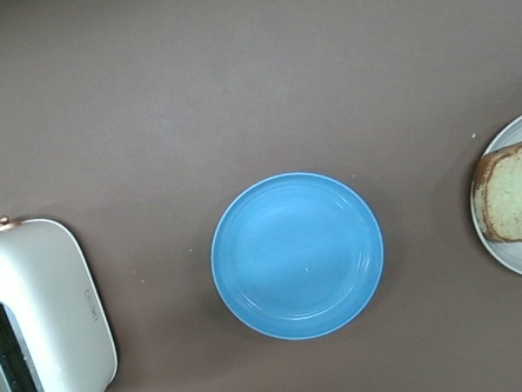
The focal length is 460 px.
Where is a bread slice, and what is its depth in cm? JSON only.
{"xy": [521, 178], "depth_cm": 48.7}
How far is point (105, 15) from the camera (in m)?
0.53
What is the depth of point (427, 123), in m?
0.52
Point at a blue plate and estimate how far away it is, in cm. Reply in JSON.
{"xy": [296, 246], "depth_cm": 54.6}
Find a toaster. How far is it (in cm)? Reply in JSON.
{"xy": [17, 285], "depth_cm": 41.9}
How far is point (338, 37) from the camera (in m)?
0.51
